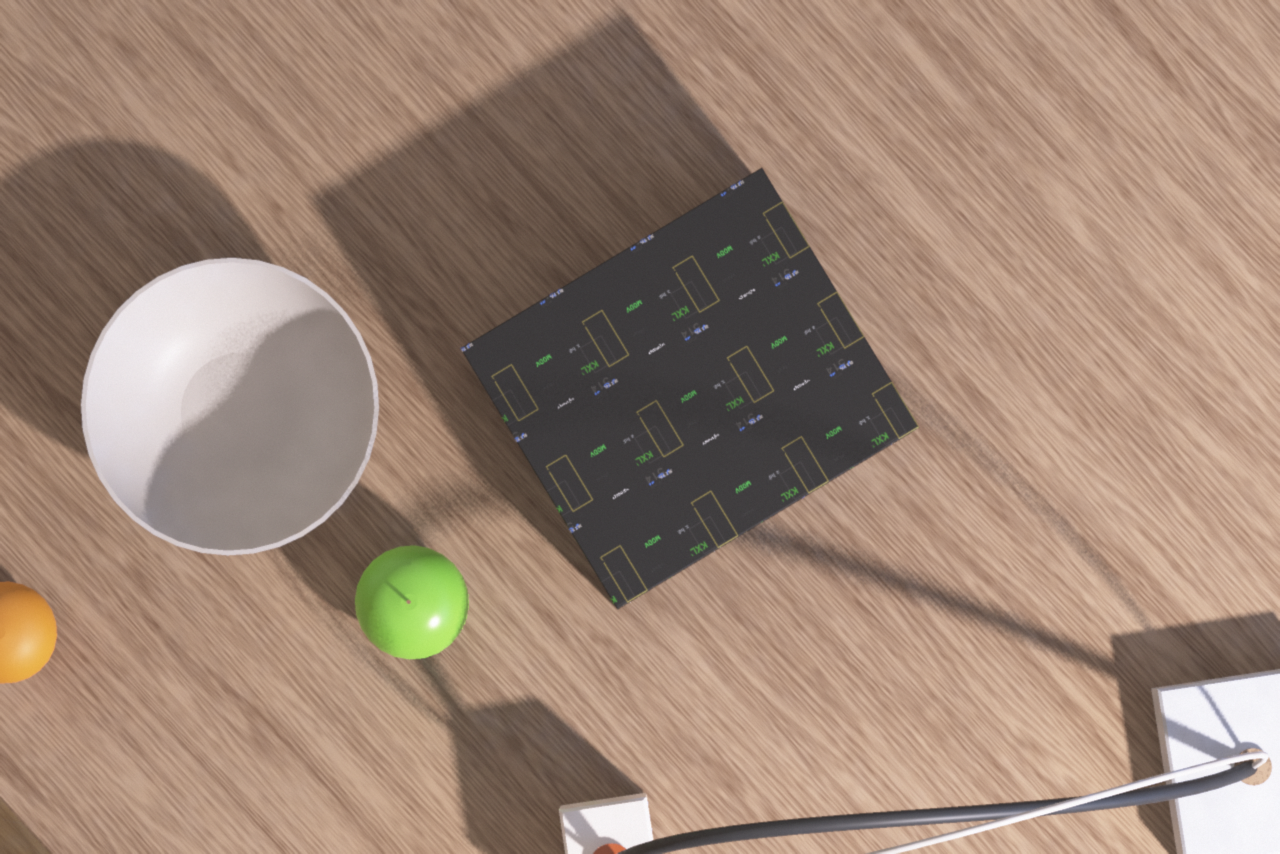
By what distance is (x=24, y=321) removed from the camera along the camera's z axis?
280.9 cm

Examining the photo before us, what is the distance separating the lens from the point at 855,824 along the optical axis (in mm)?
2585

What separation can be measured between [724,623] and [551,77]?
0.38 meters

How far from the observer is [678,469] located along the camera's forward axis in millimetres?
2713

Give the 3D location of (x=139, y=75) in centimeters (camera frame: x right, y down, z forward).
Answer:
(-33.4, -23.5, 281.6)

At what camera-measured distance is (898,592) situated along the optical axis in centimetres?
280.0

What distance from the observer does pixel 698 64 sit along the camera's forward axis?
281.6 centimetres

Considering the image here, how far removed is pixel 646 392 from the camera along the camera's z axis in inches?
106.92

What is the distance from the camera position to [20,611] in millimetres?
2743

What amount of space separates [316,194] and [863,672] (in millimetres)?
484

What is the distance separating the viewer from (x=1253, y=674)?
2.76 m

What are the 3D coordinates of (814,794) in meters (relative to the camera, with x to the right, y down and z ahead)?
(0.116, 0.244, 2.793)

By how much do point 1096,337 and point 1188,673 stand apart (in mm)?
231

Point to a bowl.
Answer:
(230, 406)

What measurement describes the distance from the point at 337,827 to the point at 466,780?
3.58 inches
